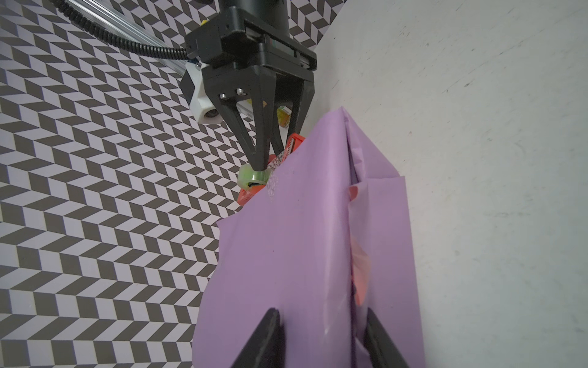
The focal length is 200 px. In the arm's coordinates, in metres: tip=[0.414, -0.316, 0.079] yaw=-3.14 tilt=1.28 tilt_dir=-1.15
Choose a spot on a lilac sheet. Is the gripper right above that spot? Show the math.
Lilac sheet: pixel (284, 266)
Spot straight below the gripper: (307, 312)
Offset right in the picture ≈ -0.015 m
Offset up in the picture ≈ 0.022 m
Picture right, in the arm's axes = (cos(yaw), sin(yaw)) = (cos(-3.14), sin(-3.14)) = (-1.000, -0.002)
Picture up, in the arm's axes = (-sin(yaw), cos(yaw)) = (0.002, -1.000)
Move = offset right × picture right + offset up × picture up = -0.015 × (-1.000, -0.002) + 0.022 × (0.002, -1.000) = (0.015, -0.022) m
Goal = tip + move = (0.414, -0.316) + (0.015, -0.022) = (0.429, -0.338) m
Length of the move = √(0.015² + (-0.022)²) = 0.027 m
Lined up (within 0.02 m)? 0.027 ≥ 0.02, so no
